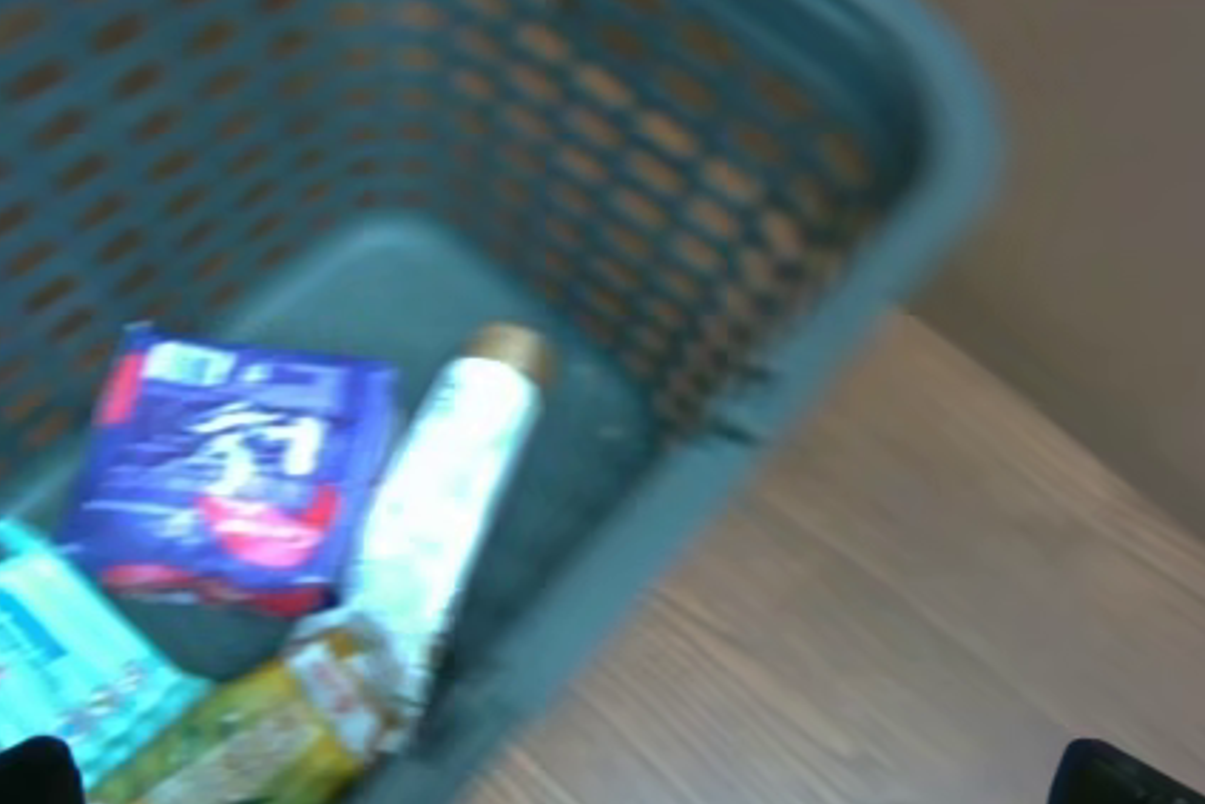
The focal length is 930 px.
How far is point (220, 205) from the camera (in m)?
0.44
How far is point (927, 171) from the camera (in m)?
0.28
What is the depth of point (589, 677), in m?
0.48
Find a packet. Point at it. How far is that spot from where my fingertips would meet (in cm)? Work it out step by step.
Where the fingertips would meet: pixel (539, 793), depth ≈ 9.5 cm
Packet: pixel (245, 433), depth ≈ 41.1 cm
Forward = object depth - fingertip depth = 41.1 - 9.5 = 31.6 cm
Right of the fingertips ≈ -13.4 cm
Down from the fingertips ≈ -4.9 cm
Distance = sqrt(forward^2 + right^2 + down^2) = sqrt(31.6^2 + (-13.4)^2 + (-4.9)^2) = 34.7 cm
